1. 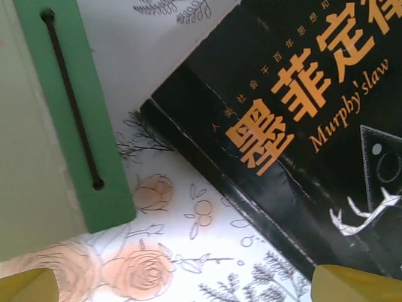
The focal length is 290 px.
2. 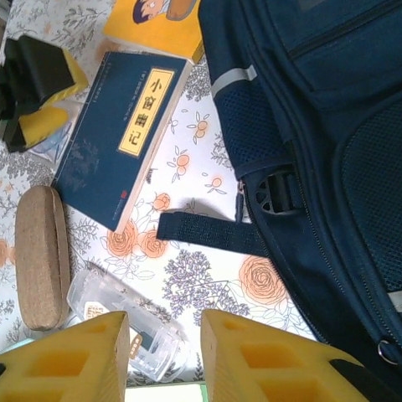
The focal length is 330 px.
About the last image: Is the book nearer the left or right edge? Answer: Left
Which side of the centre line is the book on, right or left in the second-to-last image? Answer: Right
